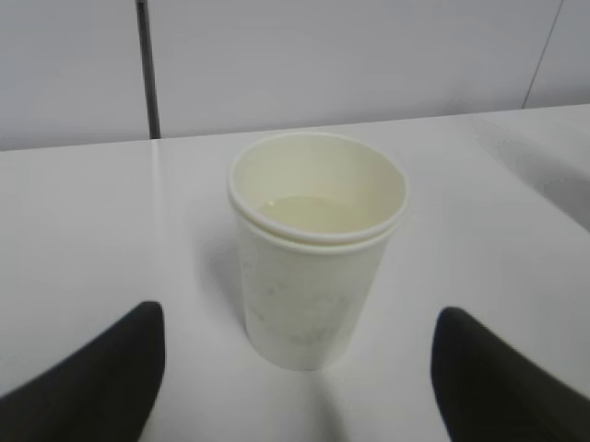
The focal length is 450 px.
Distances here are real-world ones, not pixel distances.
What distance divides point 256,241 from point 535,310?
0.554ft

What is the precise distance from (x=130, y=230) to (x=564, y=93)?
0.491 meters

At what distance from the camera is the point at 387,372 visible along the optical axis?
7.91 inches

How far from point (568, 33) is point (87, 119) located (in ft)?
1.525

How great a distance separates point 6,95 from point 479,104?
42.7cm

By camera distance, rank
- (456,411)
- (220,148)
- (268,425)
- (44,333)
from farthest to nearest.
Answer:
(220,148) → (44,333) → (268,425) → (456,411)

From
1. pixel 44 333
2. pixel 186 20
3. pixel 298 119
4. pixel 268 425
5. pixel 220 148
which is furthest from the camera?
pixel 298 119

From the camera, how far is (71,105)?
0.336 meters

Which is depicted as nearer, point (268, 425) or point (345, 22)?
point (268, 425)

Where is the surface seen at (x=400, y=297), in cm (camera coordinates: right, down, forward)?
(5.6, 4.9, 23.9)

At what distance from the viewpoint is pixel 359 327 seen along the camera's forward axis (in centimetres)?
22.1

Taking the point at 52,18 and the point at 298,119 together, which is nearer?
the point at 52,18

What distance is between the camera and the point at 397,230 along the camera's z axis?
288mm

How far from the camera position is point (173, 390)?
185 mm

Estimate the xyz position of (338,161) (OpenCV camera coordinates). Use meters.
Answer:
(0.020, -0.020, 0.205)

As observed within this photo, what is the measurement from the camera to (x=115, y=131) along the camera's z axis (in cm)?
35.7

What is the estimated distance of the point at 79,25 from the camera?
30.7cm

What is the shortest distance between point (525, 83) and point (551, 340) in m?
0.346

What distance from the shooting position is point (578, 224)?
1.025 feet

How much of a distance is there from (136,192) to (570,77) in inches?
18.65

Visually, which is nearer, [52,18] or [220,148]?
[52,18]

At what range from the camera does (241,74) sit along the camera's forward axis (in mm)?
364

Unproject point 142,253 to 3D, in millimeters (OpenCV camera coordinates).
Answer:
(-84, 26, 251)
